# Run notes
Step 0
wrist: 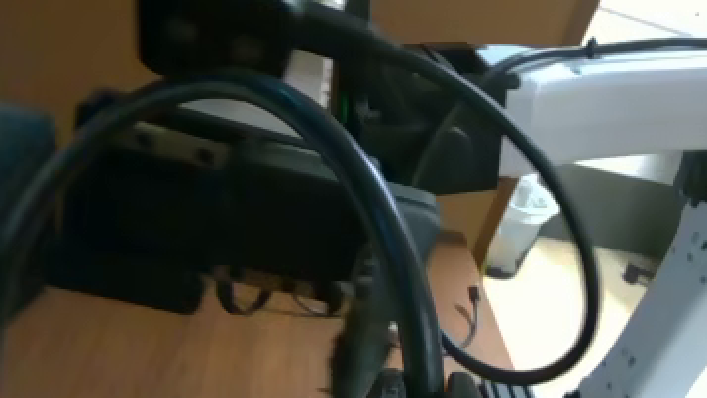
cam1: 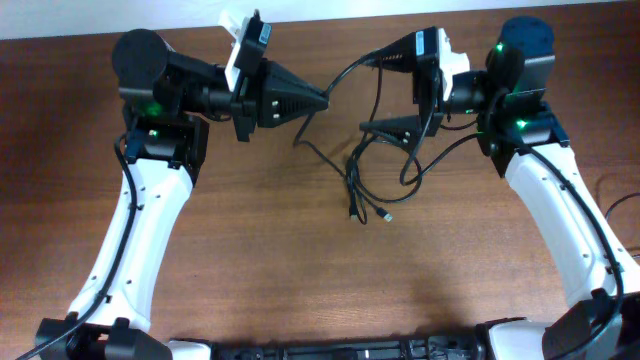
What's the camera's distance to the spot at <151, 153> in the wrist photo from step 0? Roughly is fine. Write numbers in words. Two hundred twenty-one millimetres
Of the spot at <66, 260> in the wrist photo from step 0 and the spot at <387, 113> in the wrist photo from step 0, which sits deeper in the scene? The spot at <387, 113> in the wrist photo from step 0
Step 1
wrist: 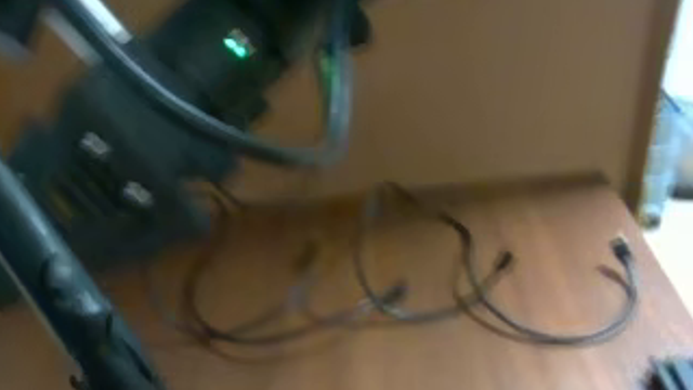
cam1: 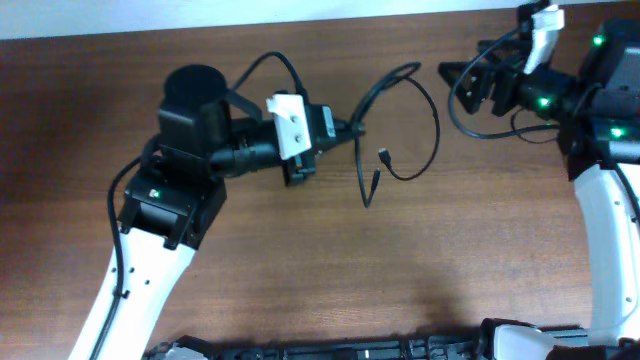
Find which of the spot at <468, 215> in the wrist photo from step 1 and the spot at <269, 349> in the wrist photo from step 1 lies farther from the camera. The spot at <468, 215> in the wrist photo from step 1
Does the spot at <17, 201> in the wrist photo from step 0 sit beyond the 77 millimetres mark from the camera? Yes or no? Yes
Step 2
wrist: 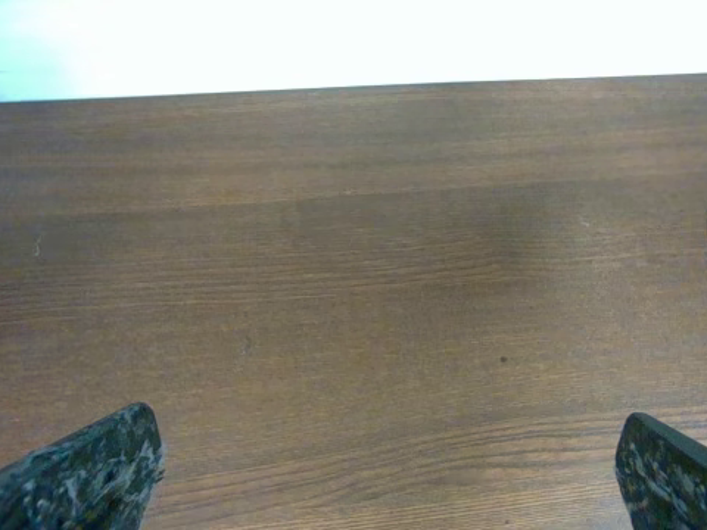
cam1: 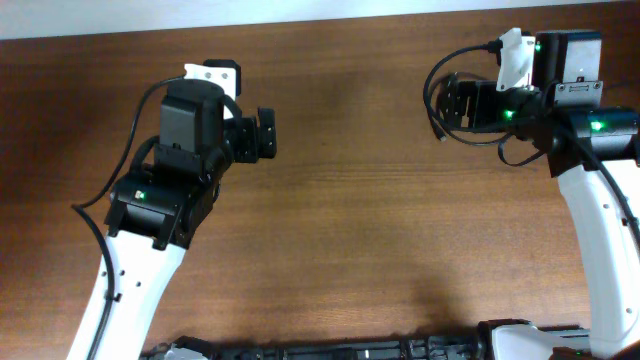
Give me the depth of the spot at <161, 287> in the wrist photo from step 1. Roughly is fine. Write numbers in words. Eight hundred thirty-two millimetres
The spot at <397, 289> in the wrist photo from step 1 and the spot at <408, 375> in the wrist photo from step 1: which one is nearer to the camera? The spot at <408, 375> in the wrist photo from step 1
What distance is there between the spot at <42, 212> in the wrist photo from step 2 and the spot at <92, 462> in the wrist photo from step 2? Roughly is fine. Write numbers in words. Four hundred eighty-five millimetres
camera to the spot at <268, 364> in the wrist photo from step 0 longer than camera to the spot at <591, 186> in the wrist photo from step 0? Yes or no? No
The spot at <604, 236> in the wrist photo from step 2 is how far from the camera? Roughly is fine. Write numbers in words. Four hundred fifty-seven millimetres
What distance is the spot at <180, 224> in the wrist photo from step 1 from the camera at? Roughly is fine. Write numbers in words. Two hundred thirty-five millimetres
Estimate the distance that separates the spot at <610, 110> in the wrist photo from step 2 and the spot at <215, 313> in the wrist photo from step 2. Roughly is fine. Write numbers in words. Four hundred eighty-four millimetres
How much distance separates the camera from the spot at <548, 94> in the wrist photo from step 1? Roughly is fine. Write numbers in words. Eight hundred ninety-eight millimetres
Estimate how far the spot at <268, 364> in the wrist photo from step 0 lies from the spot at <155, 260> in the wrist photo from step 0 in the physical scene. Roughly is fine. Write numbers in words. Four hundred ninety-six millimetres
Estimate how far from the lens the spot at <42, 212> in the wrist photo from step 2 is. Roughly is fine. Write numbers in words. Four hundred eighty-one millimetres
